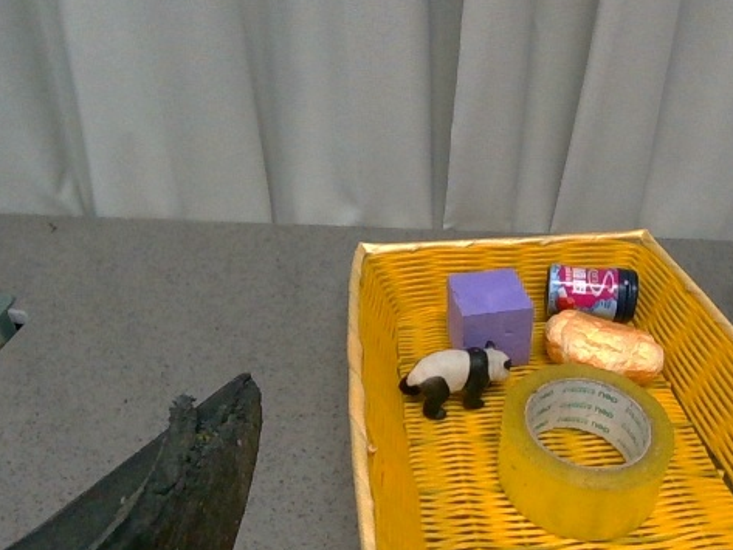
Along the viewing direction, how far away is the tape at 588,504?
369mm.
Guess how far the yellow basket at 726,535 is from the lens.
393mm.
need width of the tape at 588,504
103mm.
